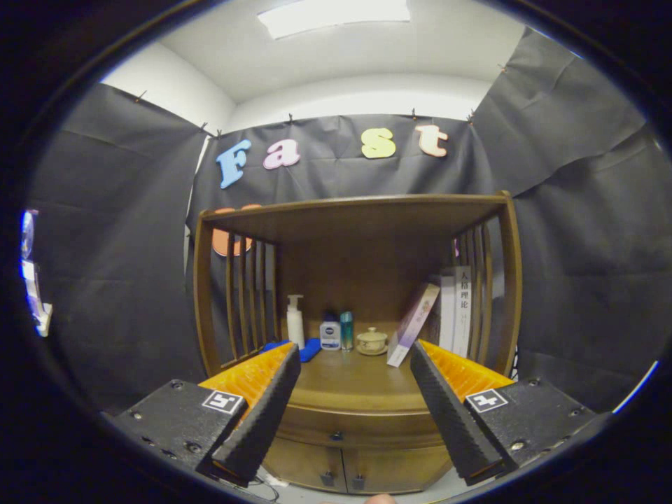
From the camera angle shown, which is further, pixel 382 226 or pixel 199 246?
pixel 382 226

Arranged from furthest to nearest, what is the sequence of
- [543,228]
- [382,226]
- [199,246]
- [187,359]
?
[187,359]
[543,228]
[382,226]
[199,246]

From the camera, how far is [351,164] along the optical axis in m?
1.144

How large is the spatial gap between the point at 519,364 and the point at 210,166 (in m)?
2.216

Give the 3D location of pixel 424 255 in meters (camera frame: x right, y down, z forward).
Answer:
(0.307, 0.015, 0.743)

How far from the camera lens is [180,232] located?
1.075 meters

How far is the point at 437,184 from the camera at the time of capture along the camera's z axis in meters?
1.067

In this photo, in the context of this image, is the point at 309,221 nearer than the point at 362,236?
Yes

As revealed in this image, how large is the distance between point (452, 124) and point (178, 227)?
1834 mm

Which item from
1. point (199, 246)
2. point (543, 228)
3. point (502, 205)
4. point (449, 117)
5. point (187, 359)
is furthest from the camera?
point (449, 117)

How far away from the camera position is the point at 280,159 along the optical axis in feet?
3.938

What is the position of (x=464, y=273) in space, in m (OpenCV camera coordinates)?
(0.284, 0.054, 0.441)

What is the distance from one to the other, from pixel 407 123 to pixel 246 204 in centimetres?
112.7

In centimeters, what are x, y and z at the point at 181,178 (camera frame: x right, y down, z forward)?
(-96.2, -51.6, 106.2)

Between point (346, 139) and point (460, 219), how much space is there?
40.82 inches

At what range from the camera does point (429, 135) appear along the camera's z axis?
1.098m

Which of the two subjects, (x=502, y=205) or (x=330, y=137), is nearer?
(x=502, y=205)

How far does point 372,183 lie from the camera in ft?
3.664

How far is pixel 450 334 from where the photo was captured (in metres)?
0.434

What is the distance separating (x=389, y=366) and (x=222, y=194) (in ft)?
4.380

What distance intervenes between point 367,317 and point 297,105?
2.034m

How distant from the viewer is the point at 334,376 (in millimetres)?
466

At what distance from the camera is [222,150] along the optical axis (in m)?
1.265
